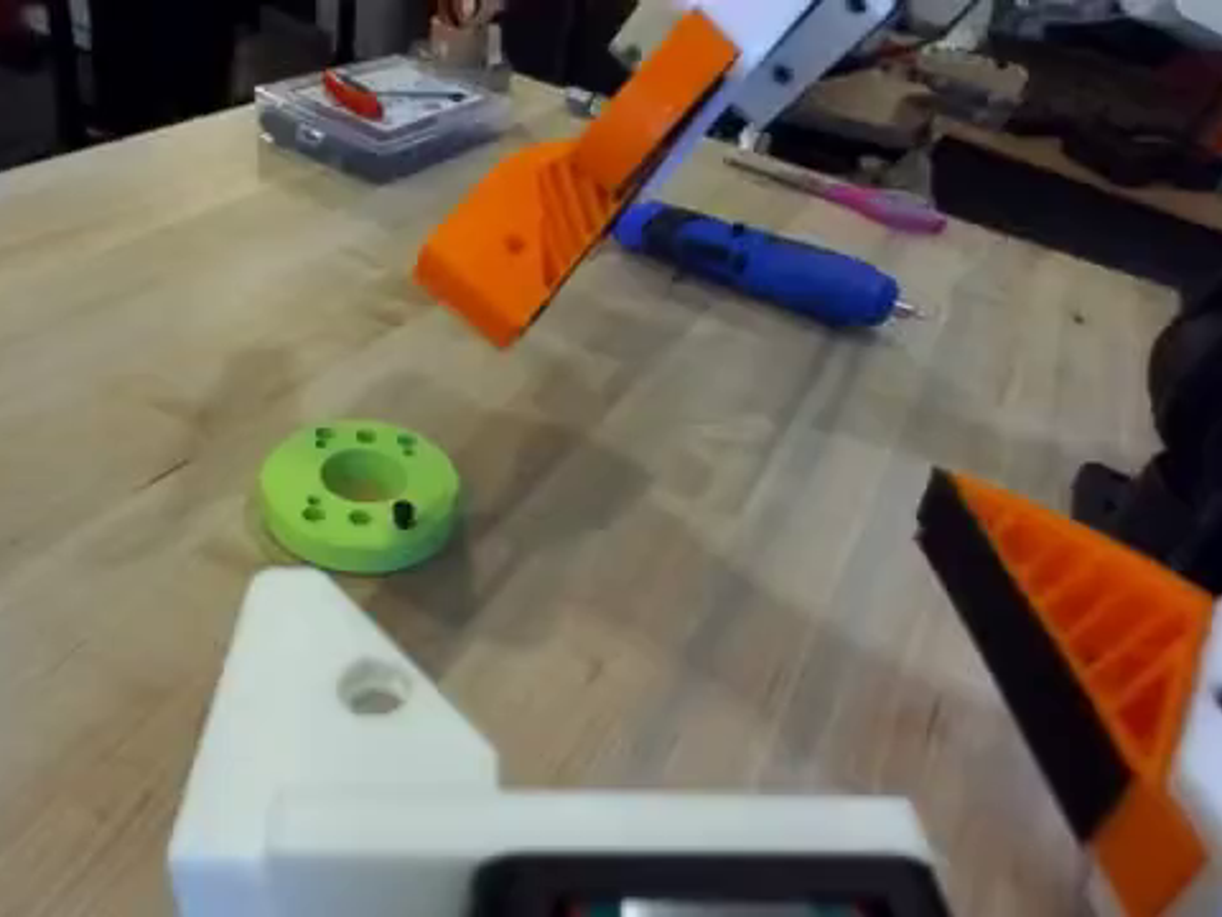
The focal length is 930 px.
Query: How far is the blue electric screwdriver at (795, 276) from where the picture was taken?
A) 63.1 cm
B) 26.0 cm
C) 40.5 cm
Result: A)
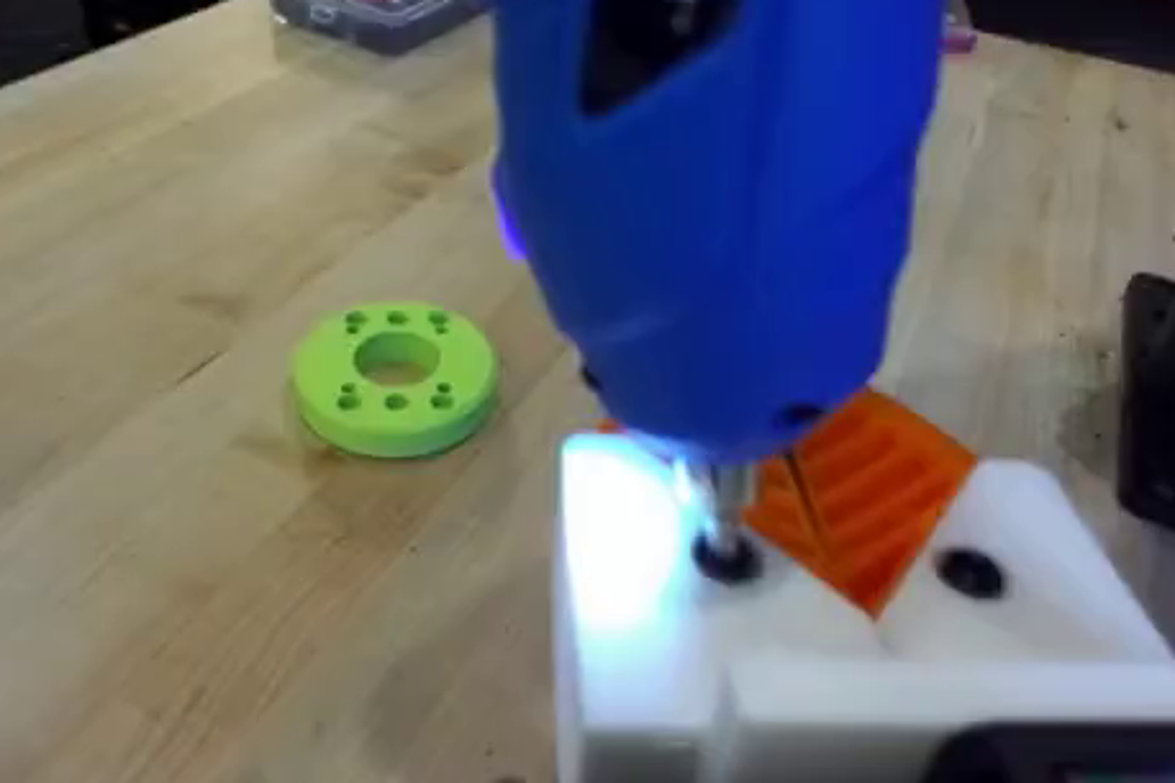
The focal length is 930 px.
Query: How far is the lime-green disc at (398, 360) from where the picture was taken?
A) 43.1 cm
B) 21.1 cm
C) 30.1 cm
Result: A)
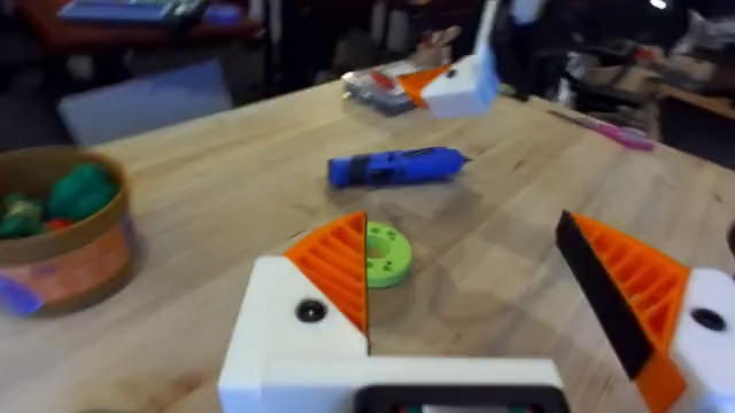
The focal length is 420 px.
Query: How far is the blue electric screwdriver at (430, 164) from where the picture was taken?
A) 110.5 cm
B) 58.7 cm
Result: B)
